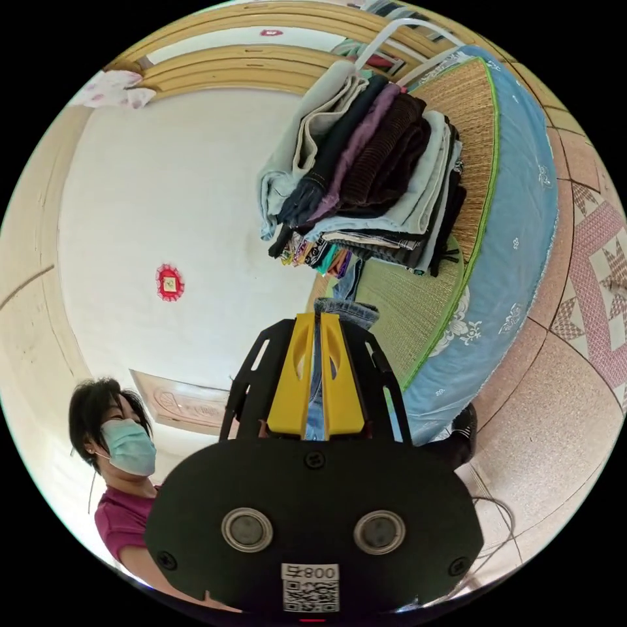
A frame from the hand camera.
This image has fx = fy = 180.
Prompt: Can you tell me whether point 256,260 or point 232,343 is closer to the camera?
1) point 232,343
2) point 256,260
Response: 2)

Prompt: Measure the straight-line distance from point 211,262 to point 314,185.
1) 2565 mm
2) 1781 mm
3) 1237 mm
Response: 3)

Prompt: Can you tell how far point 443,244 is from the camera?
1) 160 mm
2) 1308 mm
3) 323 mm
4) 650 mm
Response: 3)

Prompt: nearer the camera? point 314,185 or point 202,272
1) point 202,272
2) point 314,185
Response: 2)

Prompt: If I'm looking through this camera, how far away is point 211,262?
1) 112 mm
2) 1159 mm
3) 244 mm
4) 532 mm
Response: 2)

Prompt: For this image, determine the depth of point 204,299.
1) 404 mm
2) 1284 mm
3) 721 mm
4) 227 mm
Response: 2)

